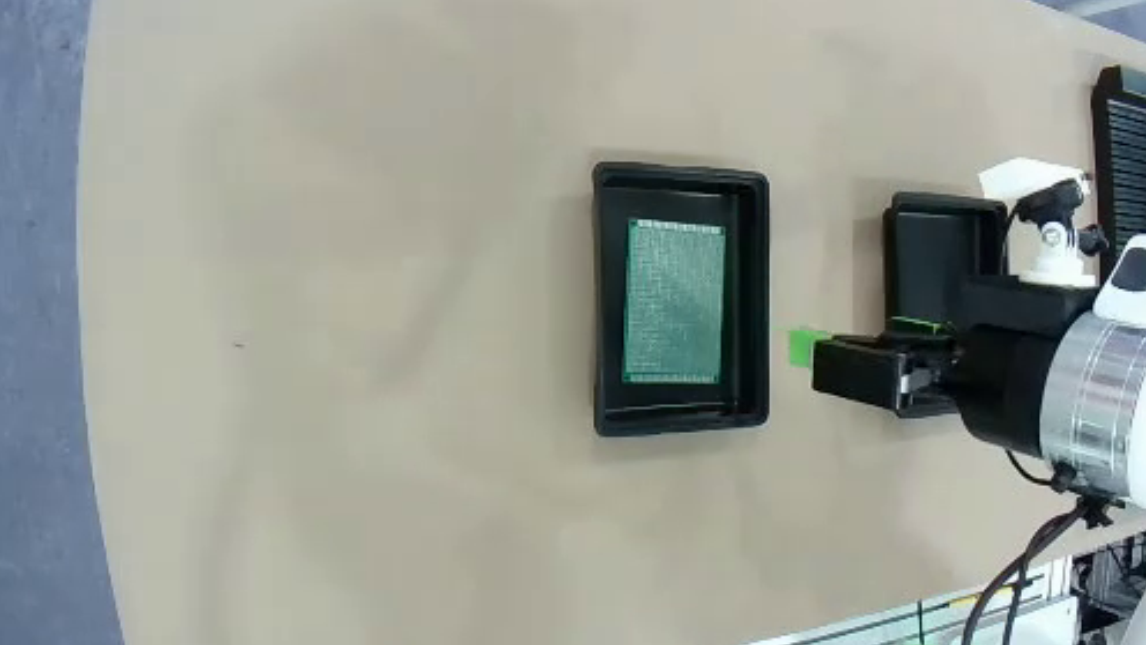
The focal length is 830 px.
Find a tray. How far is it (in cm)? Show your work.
Position in the image: (682, 421)
Edges: (681, 167), (681, 431)
Span in the image = 431 - 167 = 264 px
Actual span ≈ 18.9 cm
Depth = focal length · actual span / span in the image = 830 · 18.9 / 264 = 59.4 cm
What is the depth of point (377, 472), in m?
0.545
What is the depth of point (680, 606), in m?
0.655
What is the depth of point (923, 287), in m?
0.709
